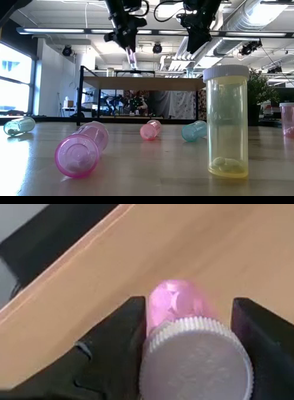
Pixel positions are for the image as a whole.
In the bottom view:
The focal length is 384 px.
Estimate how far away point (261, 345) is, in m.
0.083
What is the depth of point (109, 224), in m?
0.237
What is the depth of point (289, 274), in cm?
22.9
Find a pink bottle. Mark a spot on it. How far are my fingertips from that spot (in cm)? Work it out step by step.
Where the fingertips would meet: pixel (196, 316), depth ≈ 11.0 cm
Pink bottle: pixel (182, 365), depth ≈ 8.3 cm
Ahead = object depth - fingertip depth = 8.3 - 11.0 = -2.7 cm
Right of the fingertips ≈ -0.5 cm
Down from the fingertips ≈ 0.6 cm
Straight-line distance = √(ahead² + right² + down²) = √((-2.7)² + (-0.5)² + 0.6²) = 2.8 cm
